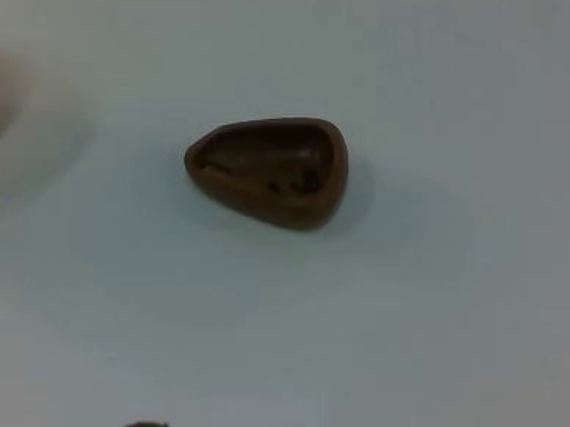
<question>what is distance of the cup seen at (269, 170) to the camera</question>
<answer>0.53 meters</answer>
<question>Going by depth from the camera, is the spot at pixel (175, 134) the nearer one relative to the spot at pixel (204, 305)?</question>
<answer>Nope</answer>
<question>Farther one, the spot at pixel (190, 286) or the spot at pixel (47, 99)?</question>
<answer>The spot at pixel (47, 99)</answer>
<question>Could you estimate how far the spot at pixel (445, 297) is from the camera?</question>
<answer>0.48 meters</answer>
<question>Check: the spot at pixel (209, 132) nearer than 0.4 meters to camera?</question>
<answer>Nope</answer>
